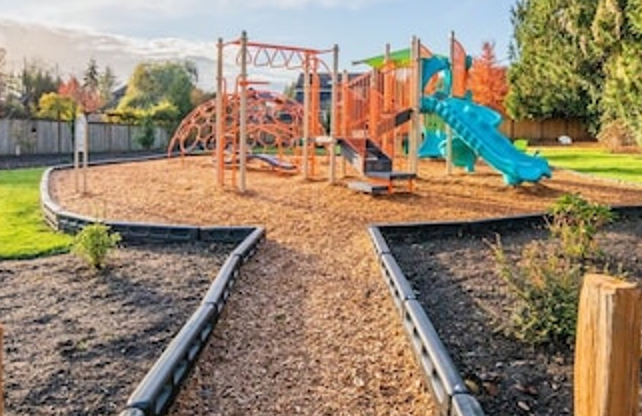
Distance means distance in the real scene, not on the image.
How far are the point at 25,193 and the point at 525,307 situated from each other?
1067 centimetres

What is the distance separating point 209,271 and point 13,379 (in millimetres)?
2471

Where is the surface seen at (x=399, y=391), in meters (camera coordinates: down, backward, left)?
(1.05, -3.49, -0.46)

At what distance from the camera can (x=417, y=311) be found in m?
4.08

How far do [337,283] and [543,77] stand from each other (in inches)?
1007

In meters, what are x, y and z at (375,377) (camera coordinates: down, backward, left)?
(1.02, -3.67, -0.33)

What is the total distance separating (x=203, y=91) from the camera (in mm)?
35598

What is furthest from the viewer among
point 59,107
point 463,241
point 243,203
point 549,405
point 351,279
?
point 59,107

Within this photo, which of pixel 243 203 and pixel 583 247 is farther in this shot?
pixel 243 203

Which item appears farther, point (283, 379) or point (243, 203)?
point (243, 203)

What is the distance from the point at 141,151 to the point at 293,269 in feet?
77.2

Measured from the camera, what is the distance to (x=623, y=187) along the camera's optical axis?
1111 centimetres

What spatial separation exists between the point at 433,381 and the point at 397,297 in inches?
58.8

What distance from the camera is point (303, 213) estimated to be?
8750 millimetres

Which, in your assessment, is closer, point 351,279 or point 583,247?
point 583,247

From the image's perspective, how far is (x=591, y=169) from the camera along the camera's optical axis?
1516 centimetres

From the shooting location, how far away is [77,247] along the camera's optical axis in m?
5.92

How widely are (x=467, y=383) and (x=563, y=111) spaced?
28396mm

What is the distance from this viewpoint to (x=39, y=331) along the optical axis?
4208 millimetres

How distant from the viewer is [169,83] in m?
43.2

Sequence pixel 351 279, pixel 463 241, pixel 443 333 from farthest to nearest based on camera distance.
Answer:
pixel 463 241, pixel 351 279, pixel 443 333

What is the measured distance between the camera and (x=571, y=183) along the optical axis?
38.4ft

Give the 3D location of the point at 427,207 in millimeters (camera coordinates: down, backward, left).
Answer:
(-48, -9058, -1672)
